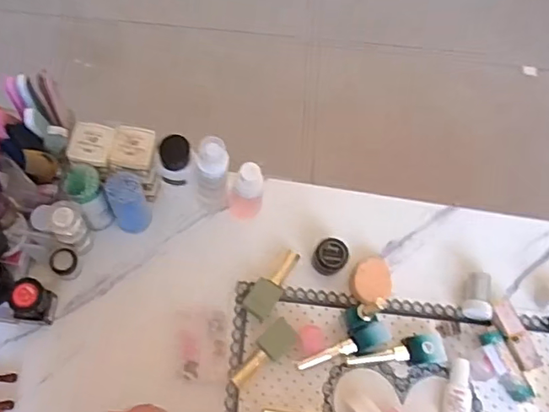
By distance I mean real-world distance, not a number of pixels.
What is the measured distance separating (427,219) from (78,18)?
1734mm

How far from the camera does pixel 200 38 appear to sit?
1905 mm

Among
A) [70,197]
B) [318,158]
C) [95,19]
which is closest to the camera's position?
[70,197]

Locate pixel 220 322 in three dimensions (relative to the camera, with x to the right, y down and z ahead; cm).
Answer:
(-6.4, 13.5, 62.0)

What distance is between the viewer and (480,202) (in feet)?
5.609

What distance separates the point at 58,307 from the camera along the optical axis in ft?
1.989

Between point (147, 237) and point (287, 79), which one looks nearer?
point (147, 237)

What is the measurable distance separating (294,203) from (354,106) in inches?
42.39

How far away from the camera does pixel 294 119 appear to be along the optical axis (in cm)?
159.5

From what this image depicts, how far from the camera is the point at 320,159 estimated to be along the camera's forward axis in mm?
1610

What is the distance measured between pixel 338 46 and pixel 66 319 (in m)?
1.333

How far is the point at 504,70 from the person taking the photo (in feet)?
5.645

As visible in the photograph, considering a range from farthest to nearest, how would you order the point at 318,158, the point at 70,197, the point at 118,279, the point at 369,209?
1. the point at 318,158
2. the point at 369,209
3. the point at 118,279
4. the point at 70,197

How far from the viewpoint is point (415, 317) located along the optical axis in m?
0.656

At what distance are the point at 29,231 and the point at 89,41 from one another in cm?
162.0

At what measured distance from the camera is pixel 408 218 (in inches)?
27.55

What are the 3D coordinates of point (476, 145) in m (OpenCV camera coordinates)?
(0.620, -0.189, 1.723)

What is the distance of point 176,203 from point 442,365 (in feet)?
1.170

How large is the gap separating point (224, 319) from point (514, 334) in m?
0.323

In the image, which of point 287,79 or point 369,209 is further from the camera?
point 287,79

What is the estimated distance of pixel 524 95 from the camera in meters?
1.704

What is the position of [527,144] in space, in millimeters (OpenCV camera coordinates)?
(759, -188, 1703)

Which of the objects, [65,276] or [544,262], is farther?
[544,262]
